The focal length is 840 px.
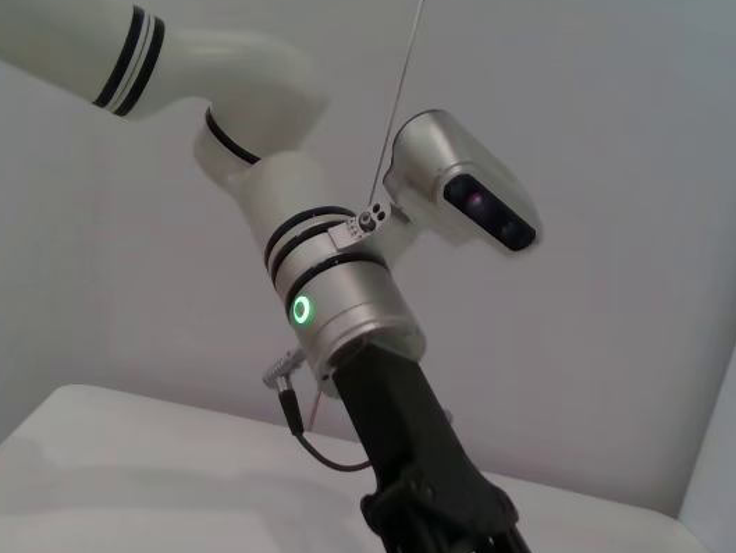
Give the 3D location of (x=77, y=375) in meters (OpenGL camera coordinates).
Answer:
(-0.254, -0.087, -0.748)

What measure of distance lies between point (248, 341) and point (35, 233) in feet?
0.65

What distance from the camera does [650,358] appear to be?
77.5 cm

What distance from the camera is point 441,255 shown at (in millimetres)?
746

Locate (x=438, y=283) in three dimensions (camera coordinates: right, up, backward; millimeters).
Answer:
(64, -6, -752)

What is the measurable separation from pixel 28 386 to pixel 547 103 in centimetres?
51.1

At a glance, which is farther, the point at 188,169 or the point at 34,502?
the point at 188,169

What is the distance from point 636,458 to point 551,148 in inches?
12.14

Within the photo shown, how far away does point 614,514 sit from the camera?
0.75m

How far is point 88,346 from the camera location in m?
0.74

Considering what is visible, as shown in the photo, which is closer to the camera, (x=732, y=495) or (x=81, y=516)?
(x=81, y=516)

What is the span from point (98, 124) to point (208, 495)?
31.3cm

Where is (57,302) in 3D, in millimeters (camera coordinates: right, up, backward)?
(-264, -23, -732)

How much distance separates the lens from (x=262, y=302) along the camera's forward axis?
0.74 m

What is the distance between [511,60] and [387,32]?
0.349 ft

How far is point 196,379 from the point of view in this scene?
0.76 metres

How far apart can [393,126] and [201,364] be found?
0.882 ft

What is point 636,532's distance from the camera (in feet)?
2.39

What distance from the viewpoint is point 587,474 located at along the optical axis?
80.0 centimetres

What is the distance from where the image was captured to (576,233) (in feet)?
2.45
